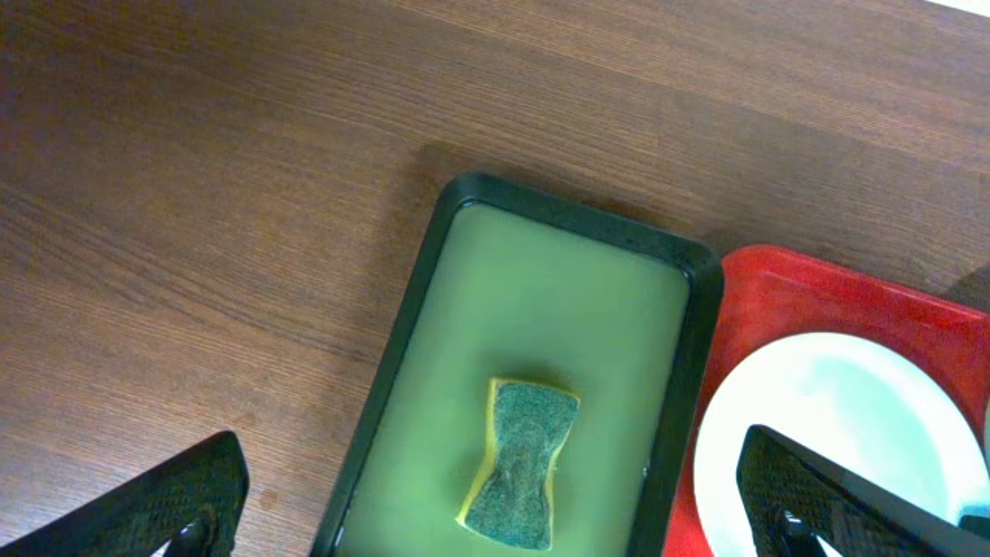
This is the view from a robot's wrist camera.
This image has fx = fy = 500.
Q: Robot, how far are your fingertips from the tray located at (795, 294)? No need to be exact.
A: ~13 inches
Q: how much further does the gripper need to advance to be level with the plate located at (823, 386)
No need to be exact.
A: ~8 inches
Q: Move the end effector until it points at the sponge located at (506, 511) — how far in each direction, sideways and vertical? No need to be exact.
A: Right 0 inches; down 7 inches
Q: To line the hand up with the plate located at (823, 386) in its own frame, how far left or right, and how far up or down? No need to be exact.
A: Right 9 inches; down 6 inches
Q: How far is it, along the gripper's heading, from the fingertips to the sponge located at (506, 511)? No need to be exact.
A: ~5 inches
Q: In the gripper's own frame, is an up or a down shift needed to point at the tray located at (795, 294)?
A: Down
